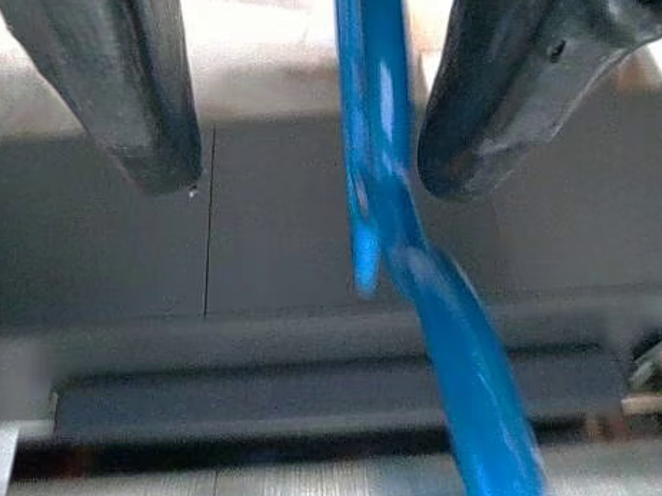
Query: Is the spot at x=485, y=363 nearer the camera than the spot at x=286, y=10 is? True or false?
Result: true
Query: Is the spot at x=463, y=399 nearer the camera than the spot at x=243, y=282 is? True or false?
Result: true
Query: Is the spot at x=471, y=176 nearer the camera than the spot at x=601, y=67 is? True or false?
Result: false
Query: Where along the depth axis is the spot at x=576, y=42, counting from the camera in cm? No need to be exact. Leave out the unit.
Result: 6
